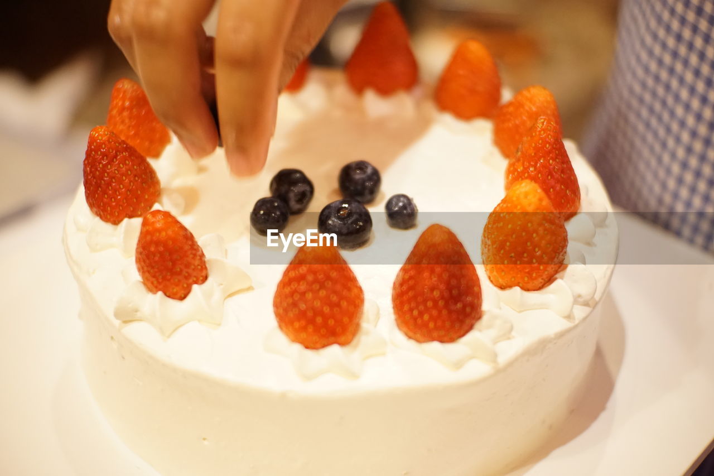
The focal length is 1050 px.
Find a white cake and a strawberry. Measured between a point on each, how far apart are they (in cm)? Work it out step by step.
White cake: pixel (368, 382), depth: about 32.9 cm
Strawberry: pixel (436, 289), depth: about 32.8 cm
Gap across the image: about 3.6 cm
Depth gap = 32.9 - 32.8 = 0.1 cm
Straight-line distance = sqrt(gap across the image^2 + depth gap^2) = sqrt(3.6^2 + 0.1^2) = 3.6 cm
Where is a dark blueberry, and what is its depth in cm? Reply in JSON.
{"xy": [346, 222], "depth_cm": 36.9}
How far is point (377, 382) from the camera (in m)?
0.329
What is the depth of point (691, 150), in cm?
45.0
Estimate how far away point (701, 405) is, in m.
0.391
